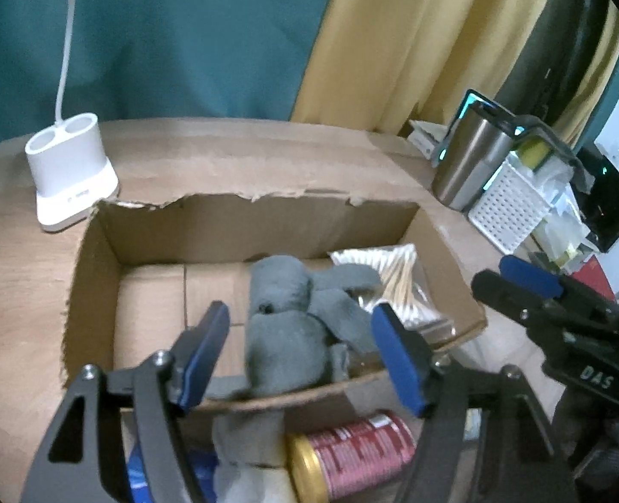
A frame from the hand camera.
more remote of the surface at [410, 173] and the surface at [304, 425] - The surface at [410, 173].
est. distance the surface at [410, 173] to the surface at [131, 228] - 400 mm.
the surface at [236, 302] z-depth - 187 mm.
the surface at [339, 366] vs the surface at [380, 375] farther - The surface at [339, 366].
